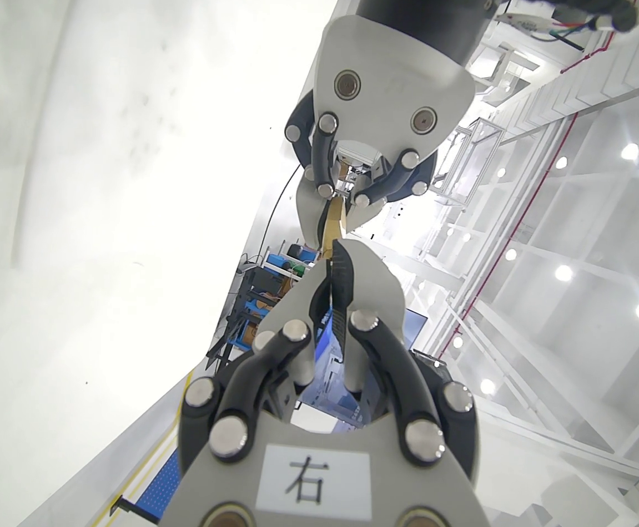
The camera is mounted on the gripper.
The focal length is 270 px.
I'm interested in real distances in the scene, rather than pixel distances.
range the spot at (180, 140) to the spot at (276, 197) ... 8.5 ft.
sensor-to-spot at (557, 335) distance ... 11.4 ft.
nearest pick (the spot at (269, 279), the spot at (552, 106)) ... The spot at (269, 279).
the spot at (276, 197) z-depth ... 9.1 ft.
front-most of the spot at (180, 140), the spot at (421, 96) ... The spot at (421, 96).
